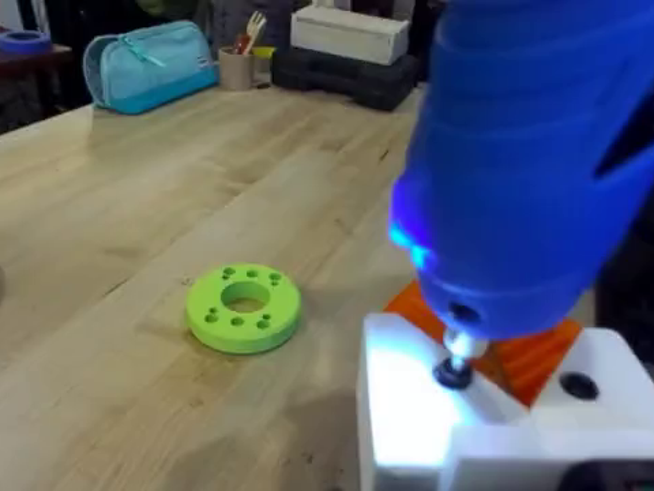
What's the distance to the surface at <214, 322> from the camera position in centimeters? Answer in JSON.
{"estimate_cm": 37.1}
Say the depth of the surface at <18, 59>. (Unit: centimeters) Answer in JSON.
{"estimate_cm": 114.7}
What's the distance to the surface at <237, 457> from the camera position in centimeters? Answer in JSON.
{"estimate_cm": 29.8}
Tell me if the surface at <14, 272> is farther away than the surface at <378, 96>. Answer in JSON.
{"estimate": false}
